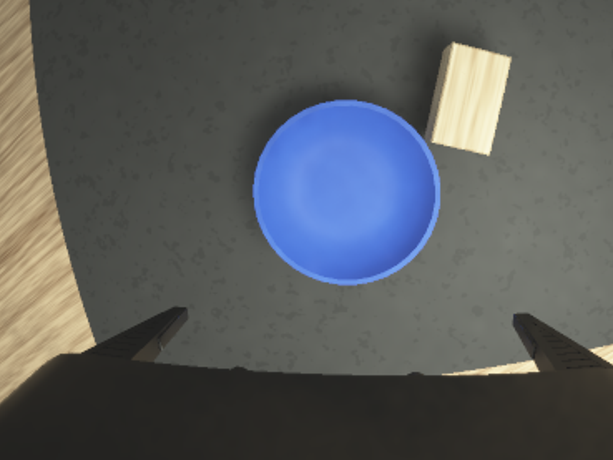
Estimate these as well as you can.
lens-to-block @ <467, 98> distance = 9.2 inches
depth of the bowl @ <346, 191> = 11.3 inches
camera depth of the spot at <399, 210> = 11.2 inches
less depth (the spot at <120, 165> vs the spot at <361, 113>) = the spot at <361, 113>
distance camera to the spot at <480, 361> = 12.1 inches
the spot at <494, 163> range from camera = 10.8 inches
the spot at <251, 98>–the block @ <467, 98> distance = 5.0 inches
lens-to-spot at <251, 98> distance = 11.3 inches
